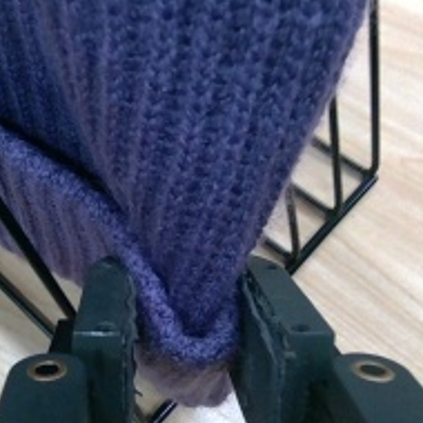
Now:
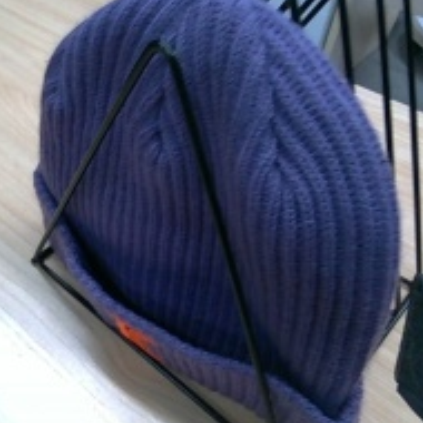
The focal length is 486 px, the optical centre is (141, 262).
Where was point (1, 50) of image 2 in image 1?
out of view
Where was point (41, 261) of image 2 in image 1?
out of view
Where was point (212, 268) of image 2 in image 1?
hidden
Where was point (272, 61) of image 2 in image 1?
out of view
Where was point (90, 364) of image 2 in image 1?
out of view
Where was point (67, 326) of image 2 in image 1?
out of view
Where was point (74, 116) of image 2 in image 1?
out of view
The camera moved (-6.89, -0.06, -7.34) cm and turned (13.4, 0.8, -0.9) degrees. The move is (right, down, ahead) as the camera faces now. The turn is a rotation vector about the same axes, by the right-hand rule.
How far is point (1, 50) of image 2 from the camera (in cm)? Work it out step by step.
In image 1: out of view, so can't triangulate
Estimated depth ≈ 48.8 cm
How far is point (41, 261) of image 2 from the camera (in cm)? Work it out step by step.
In image 1: out of view, so can't triangulate
Estimated depth ≈ 31.2 cm
